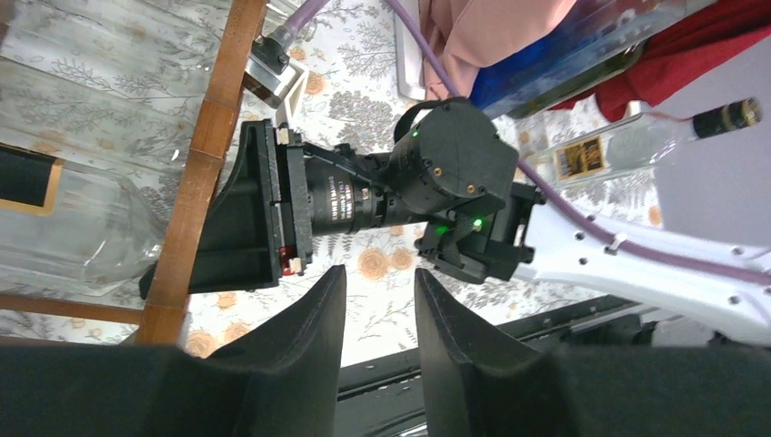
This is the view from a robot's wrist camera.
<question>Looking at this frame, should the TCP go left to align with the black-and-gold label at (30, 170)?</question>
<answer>Yes</answer>
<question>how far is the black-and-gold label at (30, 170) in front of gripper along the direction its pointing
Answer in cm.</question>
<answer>Looks like 6.8 cm.</answer>
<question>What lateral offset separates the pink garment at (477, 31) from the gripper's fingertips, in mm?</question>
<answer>Probably 106 mm to the right.</answer>
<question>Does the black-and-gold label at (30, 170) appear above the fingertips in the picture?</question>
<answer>Yes.</answer>
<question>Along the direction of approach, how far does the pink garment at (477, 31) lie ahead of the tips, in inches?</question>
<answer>Around 14.9 in forward.</answer>
